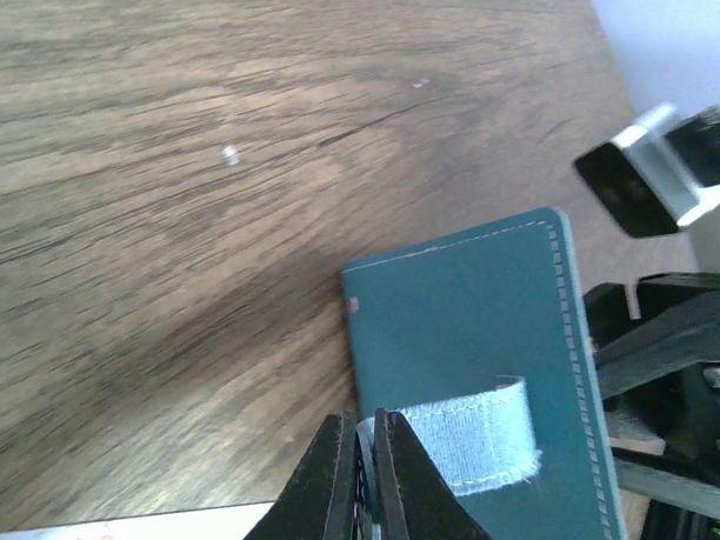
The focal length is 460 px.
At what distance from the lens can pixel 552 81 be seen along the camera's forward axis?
34.7 centimetres

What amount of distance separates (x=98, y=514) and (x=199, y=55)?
0.460 feet

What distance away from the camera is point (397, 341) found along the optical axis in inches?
5.81

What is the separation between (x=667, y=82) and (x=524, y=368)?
51.8 centimetres

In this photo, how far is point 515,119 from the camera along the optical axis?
0.966ft

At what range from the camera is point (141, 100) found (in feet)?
0.46

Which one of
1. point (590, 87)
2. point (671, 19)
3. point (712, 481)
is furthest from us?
point (671, 19)

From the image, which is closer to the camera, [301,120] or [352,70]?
[301,120]

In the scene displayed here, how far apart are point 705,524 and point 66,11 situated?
1.544 feet

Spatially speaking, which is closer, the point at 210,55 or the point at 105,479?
the point at 105,479

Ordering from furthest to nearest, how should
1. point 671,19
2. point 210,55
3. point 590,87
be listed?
point 671,19
point 590,87
point 210,55

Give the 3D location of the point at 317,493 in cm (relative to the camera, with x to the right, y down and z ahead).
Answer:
(-0.6, 3.0, 6.2)

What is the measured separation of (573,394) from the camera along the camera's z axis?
109 millimetres

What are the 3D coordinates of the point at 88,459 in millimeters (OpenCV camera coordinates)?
(-67, 47, 113)

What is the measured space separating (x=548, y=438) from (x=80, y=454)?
115 millimetres

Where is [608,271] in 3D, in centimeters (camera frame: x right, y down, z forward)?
(18.7, 0.1, 34.3)

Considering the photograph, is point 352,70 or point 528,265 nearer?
point 528,265

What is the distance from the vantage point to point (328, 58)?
7.73 inches

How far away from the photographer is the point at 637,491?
5.39 inches

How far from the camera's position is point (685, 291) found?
0.16m

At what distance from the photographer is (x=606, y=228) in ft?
1.17

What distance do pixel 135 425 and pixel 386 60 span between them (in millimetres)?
188

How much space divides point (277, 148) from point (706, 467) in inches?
6.76
